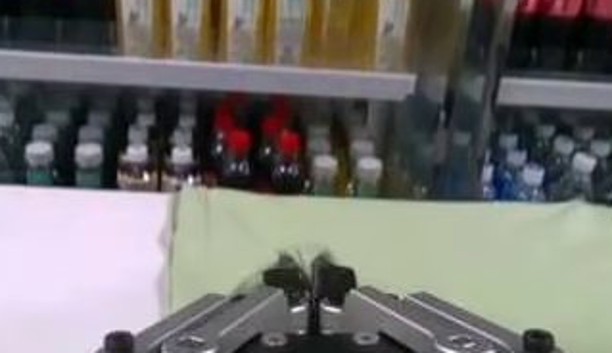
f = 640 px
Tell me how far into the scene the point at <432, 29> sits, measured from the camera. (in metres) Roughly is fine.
0.88 m
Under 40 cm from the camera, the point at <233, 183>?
no
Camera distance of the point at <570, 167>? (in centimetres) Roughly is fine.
105 cm
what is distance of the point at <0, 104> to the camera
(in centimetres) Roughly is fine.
101 cm
